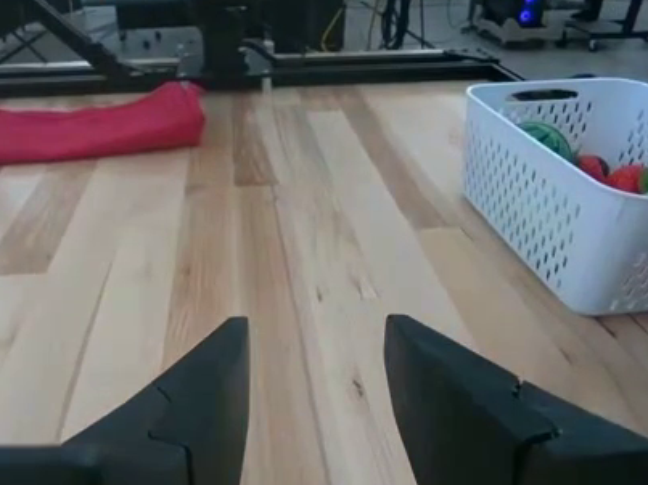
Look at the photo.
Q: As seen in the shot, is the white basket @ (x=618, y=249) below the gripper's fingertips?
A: no
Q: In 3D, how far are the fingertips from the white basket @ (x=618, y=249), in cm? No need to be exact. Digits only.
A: 25
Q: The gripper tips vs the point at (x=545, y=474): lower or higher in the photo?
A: higher
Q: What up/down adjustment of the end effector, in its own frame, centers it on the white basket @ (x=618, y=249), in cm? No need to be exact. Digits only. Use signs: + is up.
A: -5
